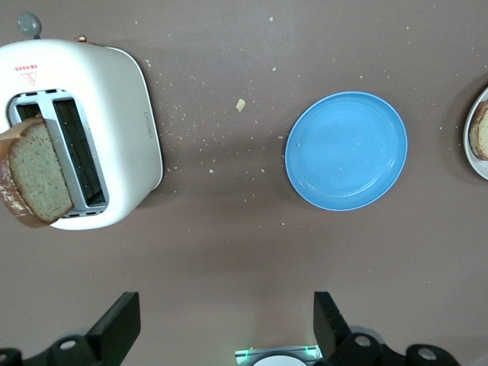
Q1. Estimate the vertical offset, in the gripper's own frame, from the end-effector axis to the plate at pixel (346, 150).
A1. It's 9.3 cm up.

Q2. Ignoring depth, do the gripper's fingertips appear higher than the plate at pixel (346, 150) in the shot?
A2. No.

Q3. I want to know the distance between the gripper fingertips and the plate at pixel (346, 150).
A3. It's 39.5 cm.

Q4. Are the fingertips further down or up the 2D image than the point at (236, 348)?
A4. In the 2D image, the fingertips appear further up.

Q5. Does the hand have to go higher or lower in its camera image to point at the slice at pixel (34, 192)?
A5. Up, in the image.

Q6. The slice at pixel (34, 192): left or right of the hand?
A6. That's left.

